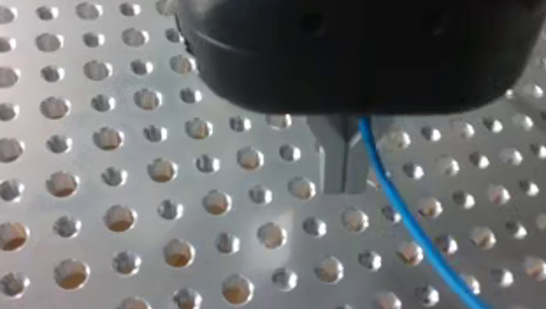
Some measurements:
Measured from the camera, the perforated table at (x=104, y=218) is 6.3 in away.
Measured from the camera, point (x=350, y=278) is 6.4 in away.
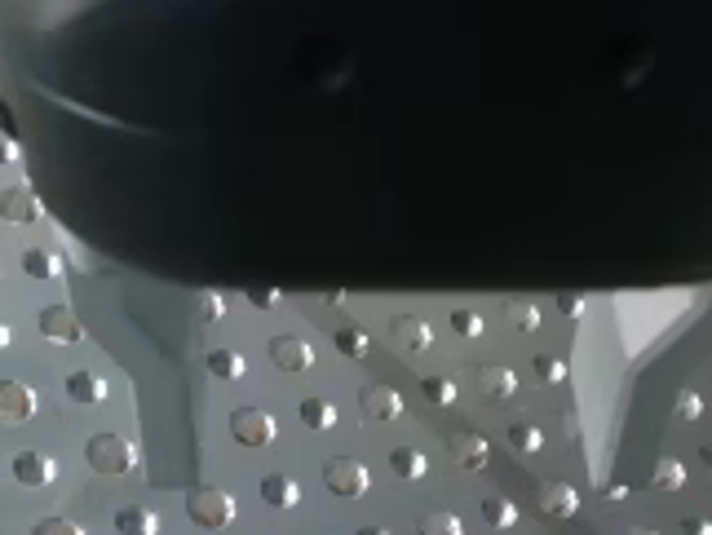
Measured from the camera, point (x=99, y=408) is 9.5 in away.
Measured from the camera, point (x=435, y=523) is 10.0 in away.
